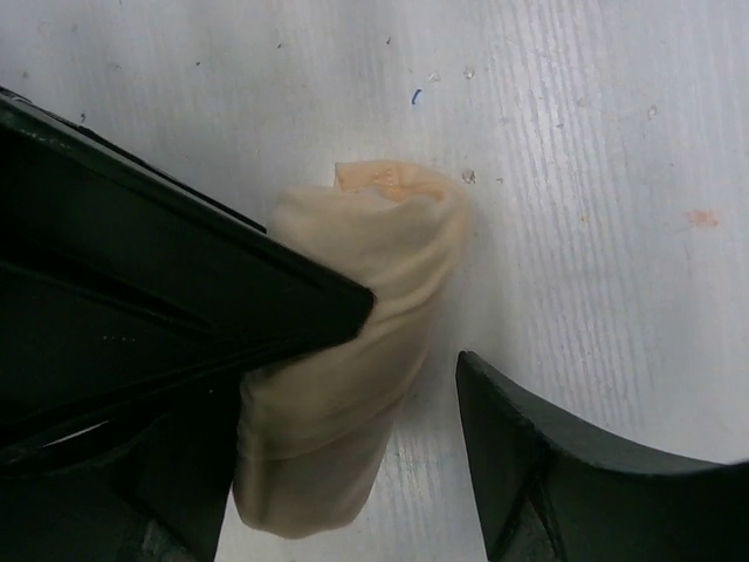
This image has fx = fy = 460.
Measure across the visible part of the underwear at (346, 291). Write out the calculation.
Real span: about 11.4 cm
Endpoints: (259, 529), (394, 161)
Span in the image = sqrt((394 - 259)^2 + (529 - 161)^2) = 392 px
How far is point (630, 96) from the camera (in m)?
0.14
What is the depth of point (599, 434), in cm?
8.3
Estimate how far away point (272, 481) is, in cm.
12.0
